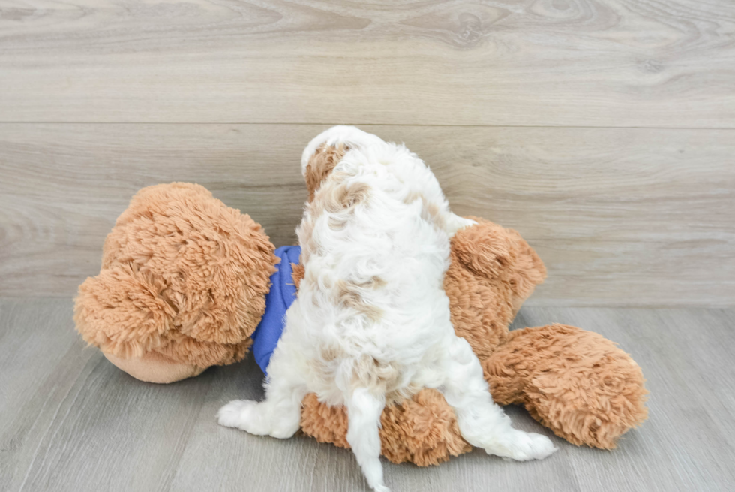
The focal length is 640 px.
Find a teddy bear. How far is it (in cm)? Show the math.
Location: (245, 292)
Endpoints: (101, 270), (646, 391)
Apparent size = √((646 − 101)² + (391 − 270)²) = 558 px
Physical size ≈ 41.0 cm
Depth = focal length × physical size / apparent size = 640 × 41.0 / 558 = 47.0 cm
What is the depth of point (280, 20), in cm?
51.6
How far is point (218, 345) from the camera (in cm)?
48.2
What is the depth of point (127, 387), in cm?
52.0
